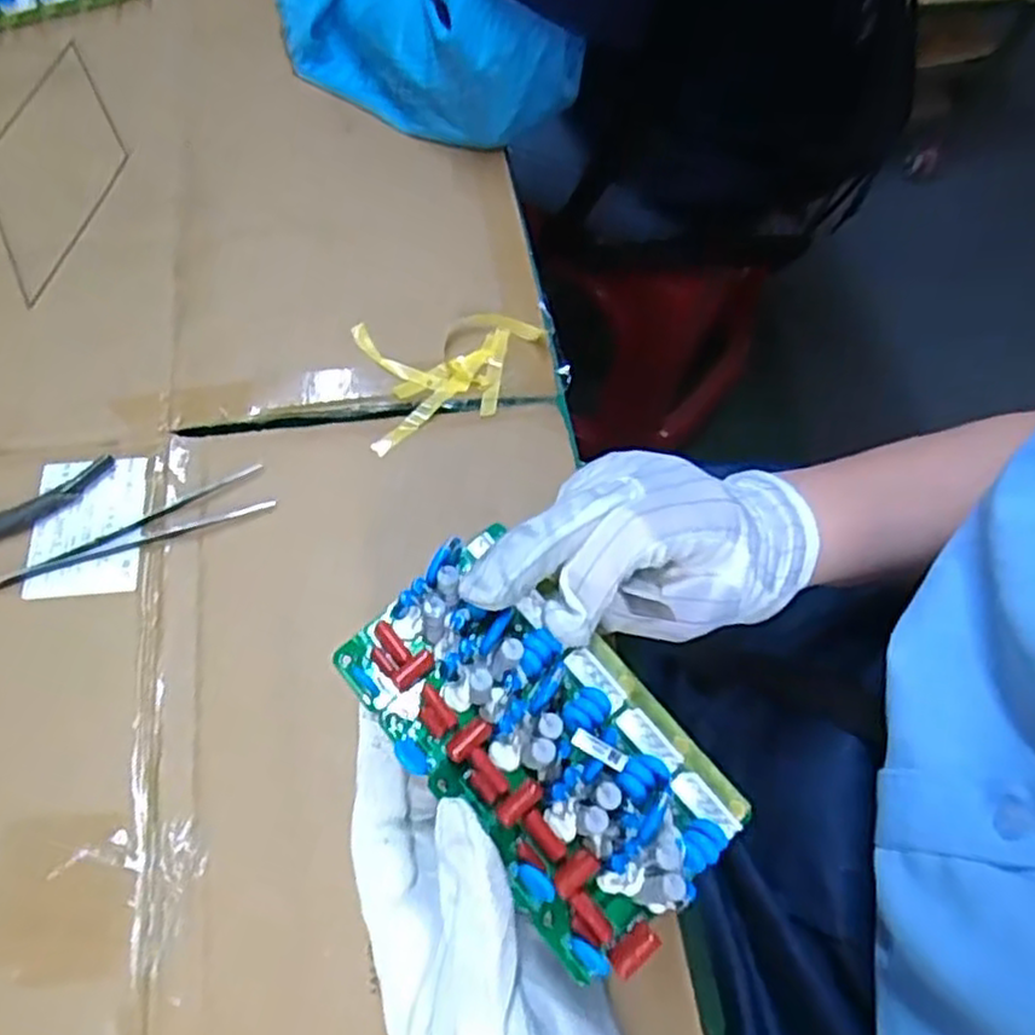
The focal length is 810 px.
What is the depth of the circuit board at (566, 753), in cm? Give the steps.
Opposite edges: (401, 591), (682, 912)
Actual span ~ 13.9 cm
Span in the image = sqrt((682 - 401)**2 + (912 - 591)**2) = 427 px
Depth = focal length * actual span / span in the image = 810 * 13.9 / 427 = 26.4 cm
